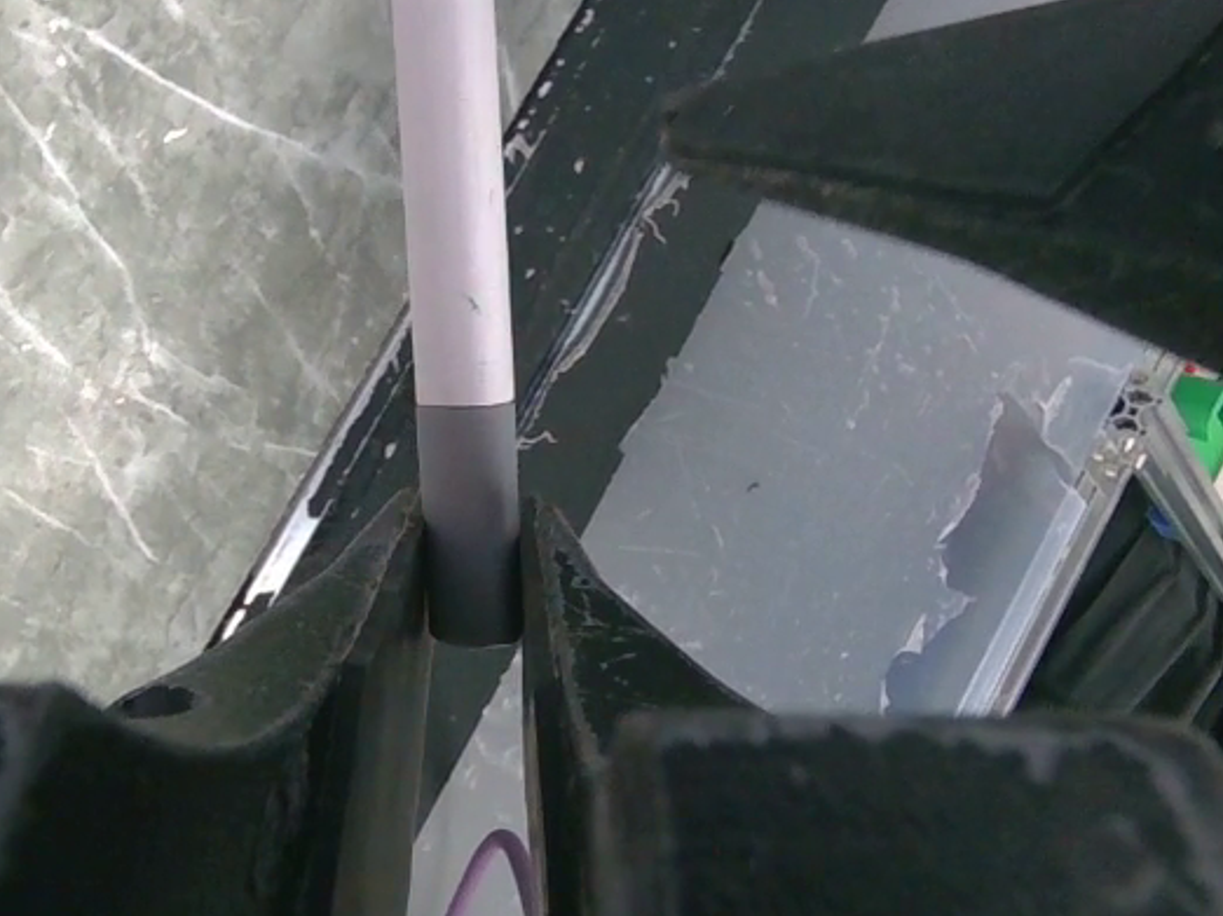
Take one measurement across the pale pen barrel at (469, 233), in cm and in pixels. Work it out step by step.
Real size ~ 1.2 cm
Opposite edges: (406, 237), (504, 231)
Apparent size = sqrt((504 - 406)**2 + (237 - 231)**2) = 98 px
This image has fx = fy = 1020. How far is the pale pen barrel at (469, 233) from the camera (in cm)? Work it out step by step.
Depth = focal length * real size / apparent size = 1020 * 1.2 / 98 = 12.5 cm
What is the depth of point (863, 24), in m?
0.416
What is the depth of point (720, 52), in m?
0.376
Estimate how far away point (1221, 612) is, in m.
0.908
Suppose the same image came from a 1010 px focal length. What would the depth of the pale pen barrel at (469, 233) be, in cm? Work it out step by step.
Depth = focal length * real size / apparent size = 1010 * 1.2 / 98 = 12.4 cm
